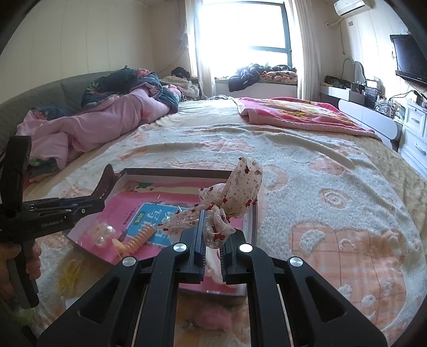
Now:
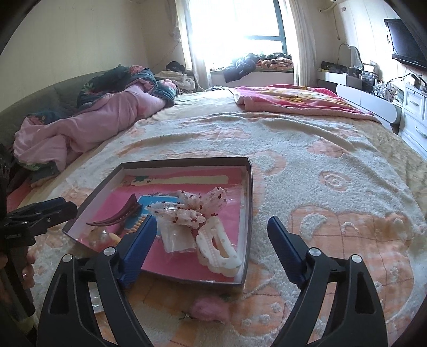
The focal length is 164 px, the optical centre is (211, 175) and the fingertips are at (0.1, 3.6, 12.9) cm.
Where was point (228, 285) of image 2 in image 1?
[232, 296]
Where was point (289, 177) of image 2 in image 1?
[291, 193]
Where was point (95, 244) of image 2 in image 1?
[96, 249]
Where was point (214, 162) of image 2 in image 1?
[218, 174]
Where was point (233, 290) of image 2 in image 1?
[236, 301]
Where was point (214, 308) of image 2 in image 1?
[218, 317]
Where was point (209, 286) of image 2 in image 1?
[213, 297]
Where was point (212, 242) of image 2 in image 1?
[218, 254]
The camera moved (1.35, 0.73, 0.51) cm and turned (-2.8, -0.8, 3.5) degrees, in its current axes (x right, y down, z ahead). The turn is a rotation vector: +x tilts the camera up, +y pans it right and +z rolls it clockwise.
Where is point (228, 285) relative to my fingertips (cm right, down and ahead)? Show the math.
In image 1: (232, 296)
Lens distortion: too large to triangulate
Depth by eye ≈ 12.0 cm
Right of the camera ≈ 1.5 cm
Down from the camera ≈ 9.6 cm
Offset = (right, down, depth) − fingertips = (1.5, 9.6, 12.0) − (0.1, 3.6, 12.9) = (1.4, 6.0, -0.9) cm
Is that point where the fingertips would close? no
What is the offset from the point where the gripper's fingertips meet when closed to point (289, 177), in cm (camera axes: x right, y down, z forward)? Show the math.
In image 1: (291, 193)
Lens distortion: small
Corrected for the turn = (291, 193) rotated by (2.8, 0.8, -3.5) degrees = (294, 180)
Shift in x = 294 − 289 = 5 px, too small to triangulate
Depth by eye ≈ 28.5 cm
Right of the camera ≈ 14.7 cm
Down from the camera ≈ 0.4 cm
Offset = (right, down, depth) − fingertips = (14.7, 0.4, 28.5) − (0.1, 3.6, 12.9) = (14.6, -3.2, 15.6) cm
Is that point where the fingertips would close? no
